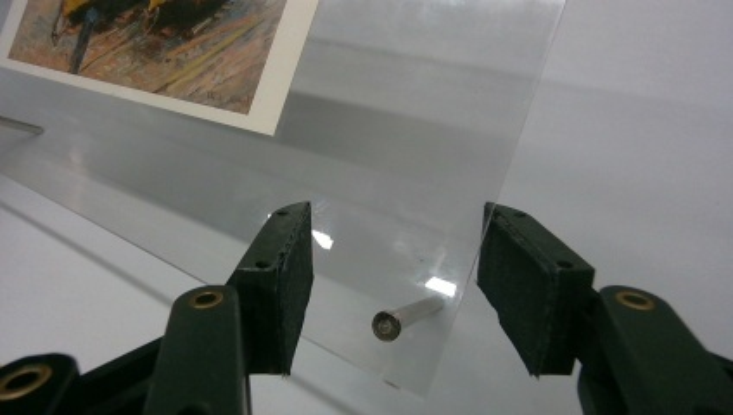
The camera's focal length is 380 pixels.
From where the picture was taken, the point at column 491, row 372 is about 5.5 in away.
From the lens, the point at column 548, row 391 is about 5.3 in away.
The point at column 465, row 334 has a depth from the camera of 5.9 in.
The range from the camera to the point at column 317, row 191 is 8.0 in.
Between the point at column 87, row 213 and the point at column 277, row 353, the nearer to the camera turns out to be the point at column 277, row 353.
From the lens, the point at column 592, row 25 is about 9.8 in away.
